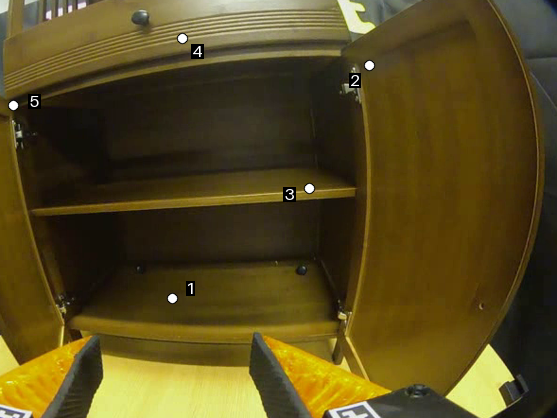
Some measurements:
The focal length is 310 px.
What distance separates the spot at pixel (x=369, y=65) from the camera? 331 mm
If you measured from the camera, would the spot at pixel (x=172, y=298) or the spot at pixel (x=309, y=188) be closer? The spot at pixel (x=309, y=188)
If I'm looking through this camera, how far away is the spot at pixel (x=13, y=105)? 335 mm
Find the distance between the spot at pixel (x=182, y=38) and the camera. 338 mm
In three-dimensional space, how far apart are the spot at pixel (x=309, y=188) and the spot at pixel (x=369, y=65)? 223 mm
